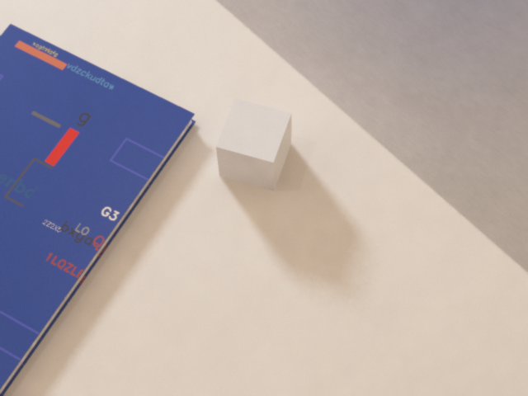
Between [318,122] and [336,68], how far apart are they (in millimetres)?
1067

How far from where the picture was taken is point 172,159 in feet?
2.040

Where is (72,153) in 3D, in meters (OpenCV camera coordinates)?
(-0.108, -0.025, 0.613)

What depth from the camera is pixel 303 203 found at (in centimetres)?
60.7

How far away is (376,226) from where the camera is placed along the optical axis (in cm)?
59.9

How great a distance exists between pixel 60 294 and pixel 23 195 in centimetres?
6.4

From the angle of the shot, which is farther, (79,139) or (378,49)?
(378,49)

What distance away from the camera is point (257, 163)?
589mm

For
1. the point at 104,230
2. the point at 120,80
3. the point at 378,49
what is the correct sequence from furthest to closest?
1. the point at 378,49
2. the point at 120,80
3. the point at 104,230

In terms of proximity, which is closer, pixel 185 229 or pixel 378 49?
pixel 185 229

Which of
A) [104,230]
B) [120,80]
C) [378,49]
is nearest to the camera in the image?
[104,230]

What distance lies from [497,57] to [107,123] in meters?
1.172

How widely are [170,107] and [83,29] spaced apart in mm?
86

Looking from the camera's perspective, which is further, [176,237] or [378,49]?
[378,49]

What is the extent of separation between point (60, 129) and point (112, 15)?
0.092 metres

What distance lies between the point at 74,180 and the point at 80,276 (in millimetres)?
57

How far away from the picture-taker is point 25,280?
1.893 feet

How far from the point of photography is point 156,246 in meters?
0.596

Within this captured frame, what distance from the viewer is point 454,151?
1.611 meters

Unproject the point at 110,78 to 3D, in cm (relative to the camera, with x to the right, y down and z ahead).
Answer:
(-9.0, -7.0, 63.6)

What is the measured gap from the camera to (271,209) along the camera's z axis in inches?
23.84

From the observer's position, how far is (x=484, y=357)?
563 mm

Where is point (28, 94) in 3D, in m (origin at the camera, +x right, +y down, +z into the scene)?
(-0.137, -0.060, 0.632)
